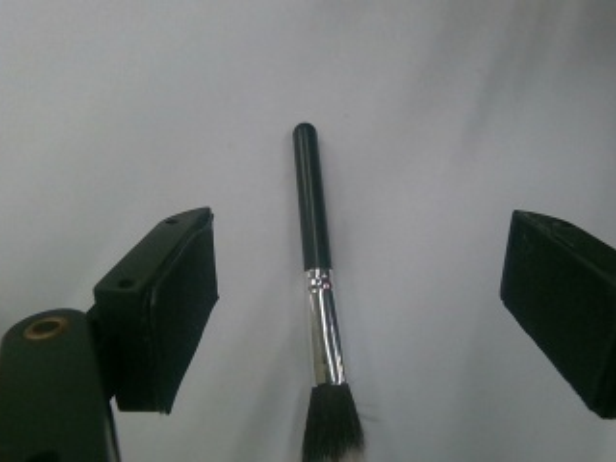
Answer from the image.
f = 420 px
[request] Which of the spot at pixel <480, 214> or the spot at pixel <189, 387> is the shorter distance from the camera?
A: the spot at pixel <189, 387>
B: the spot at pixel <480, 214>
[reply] A
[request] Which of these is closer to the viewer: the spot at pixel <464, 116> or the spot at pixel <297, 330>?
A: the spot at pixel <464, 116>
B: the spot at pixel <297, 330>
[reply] B
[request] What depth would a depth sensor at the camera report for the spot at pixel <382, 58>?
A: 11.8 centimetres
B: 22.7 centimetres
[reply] B
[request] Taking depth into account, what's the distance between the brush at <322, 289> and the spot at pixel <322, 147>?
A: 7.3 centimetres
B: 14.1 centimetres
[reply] A
